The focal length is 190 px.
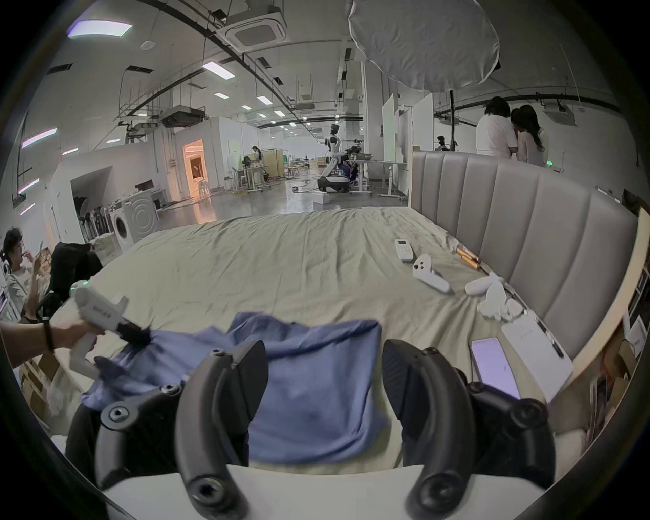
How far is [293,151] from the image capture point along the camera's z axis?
21.037 ft

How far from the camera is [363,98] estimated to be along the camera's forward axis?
440.0 centimetres

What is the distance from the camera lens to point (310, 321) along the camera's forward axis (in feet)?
1.251

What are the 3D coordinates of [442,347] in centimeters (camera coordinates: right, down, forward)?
(21.7, 16.2, 29.0)

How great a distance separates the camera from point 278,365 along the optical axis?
28.7 cm

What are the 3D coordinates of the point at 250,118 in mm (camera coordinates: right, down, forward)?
(-3019, -5662, 5975)

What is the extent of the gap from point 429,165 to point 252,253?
0.884 m

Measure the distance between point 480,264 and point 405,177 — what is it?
11.517ft

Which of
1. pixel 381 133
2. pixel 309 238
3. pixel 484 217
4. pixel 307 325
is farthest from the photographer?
pixel 381 133

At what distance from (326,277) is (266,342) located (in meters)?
0.241

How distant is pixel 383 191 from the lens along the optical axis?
4143 mm

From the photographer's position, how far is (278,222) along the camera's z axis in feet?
3.097

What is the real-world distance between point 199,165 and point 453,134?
8089 mm

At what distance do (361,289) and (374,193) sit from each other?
3.909m

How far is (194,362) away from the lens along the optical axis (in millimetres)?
275

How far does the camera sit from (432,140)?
196.0cm

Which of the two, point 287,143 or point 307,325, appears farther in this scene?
point 287,143

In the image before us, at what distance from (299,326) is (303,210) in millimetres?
2883

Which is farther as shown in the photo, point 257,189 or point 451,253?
point 257,189

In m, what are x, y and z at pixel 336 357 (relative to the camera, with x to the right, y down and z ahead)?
(0.018, 0.160, 0.290)

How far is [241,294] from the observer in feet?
1.518

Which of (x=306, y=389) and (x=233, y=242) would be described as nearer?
(x=306, y=389)

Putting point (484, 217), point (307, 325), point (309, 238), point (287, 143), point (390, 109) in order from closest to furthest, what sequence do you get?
point (307, 325), point (484, 217), point (309, 238), point (390, 109), point (287, 143)
